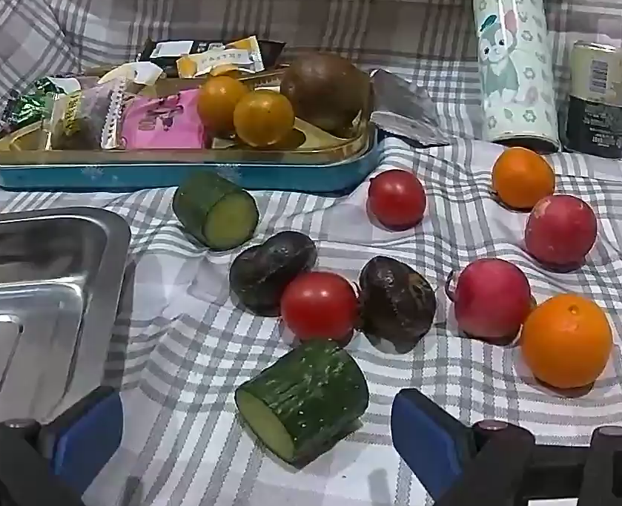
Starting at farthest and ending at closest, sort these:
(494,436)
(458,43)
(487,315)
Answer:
(458,43) → (487,315) → (494,436)

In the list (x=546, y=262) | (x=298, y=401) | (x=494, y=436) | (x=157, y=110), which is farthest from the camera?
(x=157, y=110)

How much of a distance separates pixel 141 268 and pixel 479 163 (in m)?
0.251

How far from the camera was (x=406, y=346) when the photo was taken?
0.789 feet

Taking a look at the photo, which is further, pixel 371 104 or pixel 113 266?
pixel 371 104

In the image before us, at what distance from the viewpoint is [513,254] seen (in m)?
0.291

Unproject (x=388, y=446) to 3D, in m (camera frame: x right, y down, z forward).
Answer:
(0.030, 0.072, 0.196)

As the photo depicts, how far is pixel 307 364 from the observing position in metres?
0.191

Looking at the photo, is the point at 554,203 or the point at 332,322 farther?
the point at 554,203

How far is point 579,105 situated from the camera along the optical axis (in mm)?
410

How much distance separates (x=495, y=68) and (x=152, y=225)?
0.289 m

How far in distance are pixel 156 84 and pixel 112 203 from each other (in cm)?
14.2

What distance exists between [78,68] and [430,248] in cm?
42.4

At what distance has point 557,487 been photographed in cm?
8.4

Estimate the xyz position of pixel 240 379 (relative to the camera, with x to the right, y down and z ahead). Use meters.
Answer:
(-0.029, 0.053, 0.226)

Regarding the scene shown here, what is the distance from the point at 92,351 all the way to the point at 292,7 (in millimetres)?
420

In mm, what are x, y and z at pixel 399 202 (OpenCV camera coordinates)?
(51, -29, 316)

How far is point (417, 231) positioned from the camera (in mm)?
313

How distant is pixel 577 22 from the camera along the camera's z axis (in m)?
0.432

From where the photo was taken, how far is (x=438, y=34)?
49.4 centimetres

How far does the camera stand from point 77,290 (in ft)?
0.894

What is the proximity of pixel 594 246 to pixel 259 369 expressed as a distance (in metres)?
0.216

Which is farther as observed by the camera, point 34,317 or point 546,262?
point 546,262
